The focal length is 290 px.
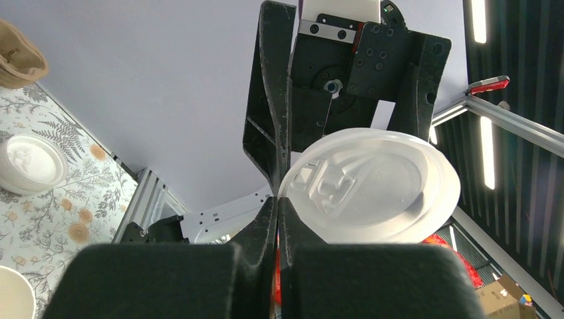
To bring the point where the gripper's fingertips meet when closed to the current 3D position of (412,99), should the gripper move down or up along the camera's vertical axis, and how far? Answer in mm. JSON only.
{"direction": "up", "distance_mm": 61}

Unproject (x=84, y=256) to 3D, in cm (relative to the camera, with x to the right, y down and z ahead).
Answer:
(-2.3, 1.1, 3.3)

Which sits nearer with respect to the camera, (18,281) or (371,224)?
(371,224)

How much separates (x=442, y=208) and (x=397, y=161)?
0.040 metres

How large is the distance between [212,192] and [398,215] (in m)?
0.783

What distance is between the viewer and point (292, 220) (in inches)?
4.13

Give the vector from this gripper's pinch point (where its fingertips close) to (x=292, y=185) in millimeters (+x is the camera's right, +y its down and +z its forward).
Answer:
(7, -6, 9)

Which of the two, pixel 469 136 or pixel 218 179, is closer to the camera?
pixel 218 179

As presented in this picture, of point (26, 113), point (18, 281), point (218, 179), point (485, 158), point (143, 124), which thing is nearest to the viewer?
point (18, 281)

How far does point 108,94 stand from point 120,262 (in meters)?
0.790

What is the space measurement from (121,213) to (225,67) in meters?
0.415

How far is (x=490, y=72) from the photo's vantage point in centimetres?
265.9

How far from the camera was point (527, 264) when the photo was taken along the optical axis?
3.275m

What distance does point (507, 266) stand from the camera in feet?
11.191

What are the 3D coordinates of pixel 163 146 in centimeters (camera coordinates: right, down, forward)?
(-33.1, -4.4, 78.7)

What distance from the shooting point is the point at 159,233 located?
0.518 meters

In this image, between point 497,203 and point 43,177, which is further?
point 497,203

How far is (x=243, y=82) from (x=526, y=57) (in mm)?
2740

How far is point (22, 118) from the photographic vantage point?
512 mm

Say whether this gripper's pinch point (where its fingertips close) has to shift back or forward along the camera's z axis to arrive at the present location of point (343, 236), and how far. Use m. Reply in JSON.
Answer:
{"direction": "forward", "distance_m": 0.026}

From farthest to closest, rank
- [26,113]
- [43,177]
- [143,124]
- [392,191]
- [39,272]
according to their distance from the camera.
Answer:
1. [143,124]
2. [26,113]
3. [43,177]
4. [39,272]
5. [392,191]

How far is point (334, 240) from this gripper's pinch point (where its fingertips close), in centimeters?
4.9

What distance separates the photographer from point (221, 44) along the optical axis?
0.675 metres

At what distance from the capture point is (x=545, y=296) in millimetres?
3171

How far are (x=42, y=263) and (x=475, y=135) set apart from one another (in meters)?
3.787

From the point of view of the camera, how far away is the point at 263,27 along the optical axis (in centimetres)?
17.4

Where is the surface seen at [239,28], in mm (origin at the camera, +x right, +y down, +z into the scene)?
(-103, -313, 663)
